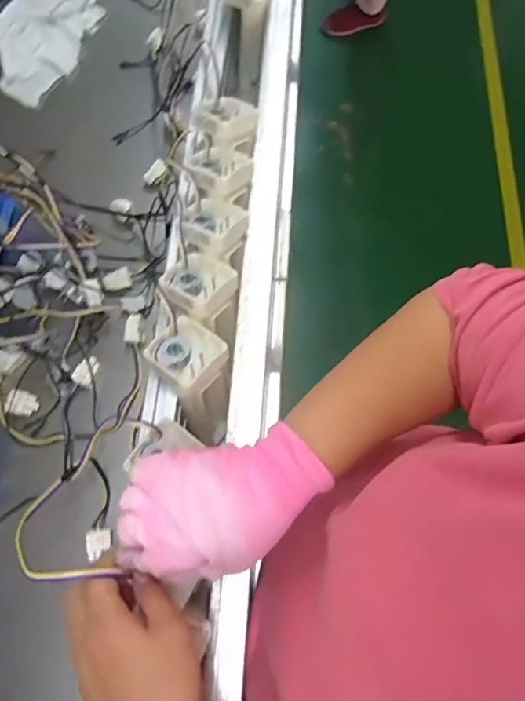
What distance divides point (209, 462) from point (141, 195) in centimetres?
48.7

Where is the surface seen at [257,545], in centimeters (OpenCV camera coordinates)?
(-0.3, 12.1, 31.7)

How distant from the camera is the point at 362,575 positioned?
28.3cm

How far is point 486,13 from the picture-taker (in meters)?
1.80

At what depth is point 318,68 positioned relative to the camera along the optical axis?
169.4 cm

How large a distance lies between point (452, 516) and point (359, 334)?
1.92m

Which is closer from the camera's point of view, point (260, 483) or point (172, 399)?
point (260, 483)

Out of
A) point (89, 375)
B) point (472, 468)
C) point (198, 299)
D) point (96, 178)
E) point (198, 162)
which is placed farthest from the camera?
point (96, 178)

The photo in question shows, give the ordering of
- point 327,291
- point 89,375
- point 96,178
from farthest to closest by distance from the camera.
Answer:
point 327,291 > point 96,178 > point 89,375

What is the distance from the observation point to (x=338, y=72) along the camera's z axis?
1814 millimetres

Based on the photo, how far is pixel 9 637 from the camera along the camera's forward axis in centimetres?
65.5

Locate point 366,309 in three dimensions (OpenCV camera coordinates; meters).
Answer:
(0.447, -0.177, 2.118)

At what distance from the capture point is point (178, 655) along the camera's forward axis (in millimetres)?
310

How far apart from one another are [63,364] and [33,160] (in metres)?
0.31

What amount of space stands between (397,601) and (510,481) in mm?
89

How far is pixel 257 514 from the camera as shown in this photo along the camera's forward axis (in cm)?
31.6

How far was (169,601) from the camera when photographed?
1.081 feet

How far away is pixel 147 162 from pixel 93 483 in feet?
1.47

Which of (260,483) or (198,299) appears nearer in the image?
(260,483)

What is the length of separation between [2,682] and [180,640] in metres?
0.49

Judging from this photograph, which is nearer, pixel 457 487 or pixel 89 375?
pixel 457 487

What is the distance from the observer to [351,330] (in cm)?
212.8

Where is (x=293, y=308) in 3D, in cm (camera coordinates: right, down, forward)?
(12.3, -17.0, 199.4)
